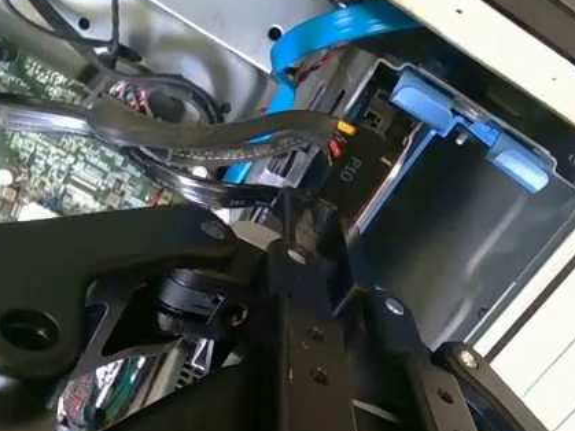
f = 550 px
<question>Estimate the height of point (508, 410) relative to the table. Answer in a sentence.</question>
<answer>Its height is 210 mm.</answer>
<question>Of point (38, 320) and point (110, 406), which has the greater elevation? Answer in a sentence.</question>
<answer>It's point (38, 320).</answer>
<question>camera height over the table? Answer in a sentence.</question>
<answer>It's 295 mm up.</answer>
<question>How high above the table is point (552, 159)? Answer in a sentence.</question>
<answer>Its height is 145 mm.</answer>
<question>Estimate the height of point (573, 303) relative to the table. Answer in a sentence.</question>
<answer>Its height is 0 mm.</answer>
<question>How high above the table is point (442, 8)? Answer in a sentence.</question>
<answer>Its height is 160 mm.</answer>
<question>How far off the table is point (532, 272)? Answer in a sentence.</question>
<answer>Its height is 155 mm.</answer>
